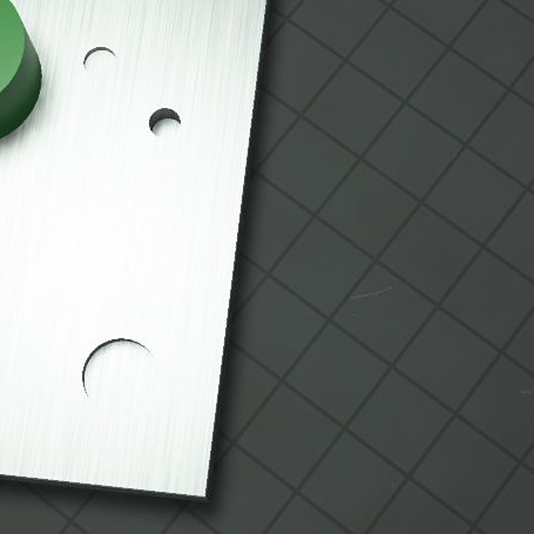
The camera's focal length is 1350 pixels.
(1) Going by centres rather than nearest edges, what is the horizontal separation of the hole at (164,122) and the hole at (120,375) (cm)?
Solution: Around 10.0 centimeters.
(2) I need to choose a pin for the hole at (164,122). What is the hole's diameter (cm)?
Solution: Around 1.2 centimeters.
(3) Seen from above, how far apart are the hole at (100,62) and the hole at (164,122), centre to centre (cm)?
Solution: Around 3.6 centimeters.
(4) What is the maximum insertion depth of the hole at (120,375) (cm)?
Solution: Around 0.5 centimeters.
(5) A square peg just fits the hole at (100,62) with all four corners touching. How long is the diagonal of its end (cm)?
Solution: Around 1.3 centimeters.
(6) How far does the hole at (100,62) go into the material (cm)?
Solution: Around 0.4 centimeters.
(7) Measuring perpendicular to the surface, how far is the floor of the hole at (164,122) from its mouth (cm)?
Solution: Around 1.1 centimeters.
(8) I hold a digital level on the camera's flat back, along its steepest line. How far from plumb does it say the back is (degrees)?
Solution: Around 75°.
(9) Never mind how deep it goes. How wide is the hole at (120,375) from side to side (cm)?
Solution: Around 2.8 centimeters.
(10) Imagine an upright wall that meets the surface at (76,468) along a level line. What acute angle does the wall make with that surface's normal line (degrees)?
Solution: Around 0°.
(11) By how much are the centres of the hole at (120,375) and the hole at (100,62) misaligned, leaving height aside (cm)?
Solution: Around 12.5 centimeters.
